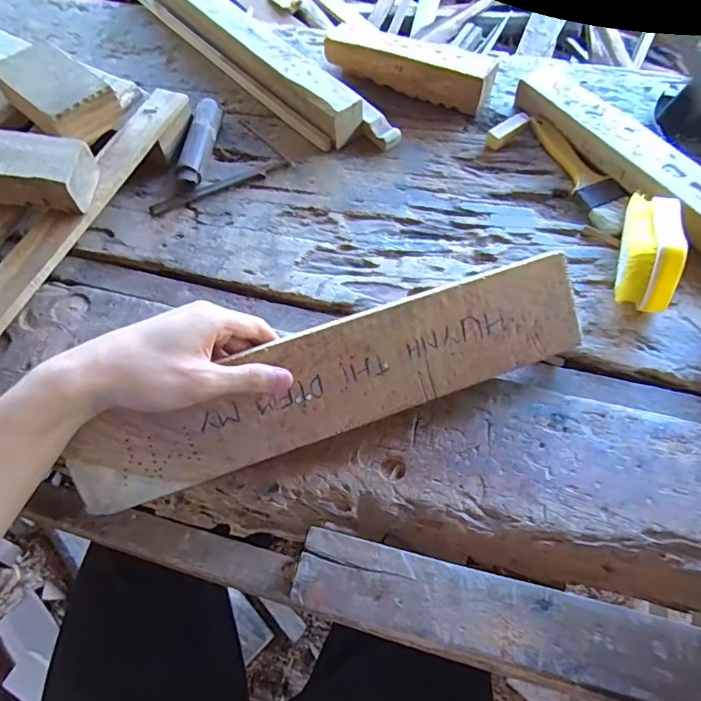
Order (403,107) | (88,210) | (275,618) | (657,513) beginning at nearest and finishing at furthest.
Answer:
(657,513), (88,210), (403,107), (275,618)

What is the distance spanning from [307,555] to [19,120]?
1.731ft

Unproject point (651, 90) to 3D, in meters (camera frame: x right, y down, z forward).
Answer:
(0.354, -0.306, 0.572)

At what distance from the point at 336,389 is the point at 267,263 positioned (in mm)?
179

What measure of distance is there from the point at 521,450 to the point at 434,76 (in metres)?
0.43

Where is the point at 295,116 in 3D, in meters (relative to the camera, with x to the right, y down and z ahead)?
(-0.065, -0.275, 0.571)

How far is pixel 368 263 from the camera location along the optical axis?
478 mm

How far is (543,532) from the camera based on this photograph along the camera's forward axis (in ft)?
1.13

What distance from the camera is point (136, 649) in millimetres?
481

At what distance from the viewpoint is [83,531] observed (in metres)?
0.38

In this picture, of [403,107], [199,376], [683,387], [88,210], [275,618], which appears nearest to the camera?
[199,376]

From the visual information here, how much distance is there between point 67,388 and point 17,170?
26.5 centimetres

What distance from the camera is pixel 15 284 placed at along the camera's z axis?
421mm

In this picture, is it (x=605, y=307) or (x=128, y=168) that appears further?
(x=128, y=168)

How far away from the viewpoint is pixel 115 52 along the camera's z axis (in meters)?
0.65

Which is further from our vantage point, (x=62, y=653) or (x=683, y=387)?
(x=62, y=653)

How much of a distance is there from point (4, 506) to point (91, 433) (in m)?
0.06

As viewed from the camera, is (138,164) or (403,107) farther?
(403,107)

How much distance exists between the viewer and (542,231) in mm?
487

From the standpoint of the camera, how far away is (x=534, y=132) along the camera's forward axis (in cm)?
54.6

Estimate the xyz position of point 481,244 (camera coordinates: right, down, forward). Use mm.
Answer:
(130, -106, 485)

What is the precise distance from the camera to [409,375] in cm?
37.0

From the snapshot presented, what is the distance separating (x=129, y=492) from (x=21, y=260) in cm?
24.6
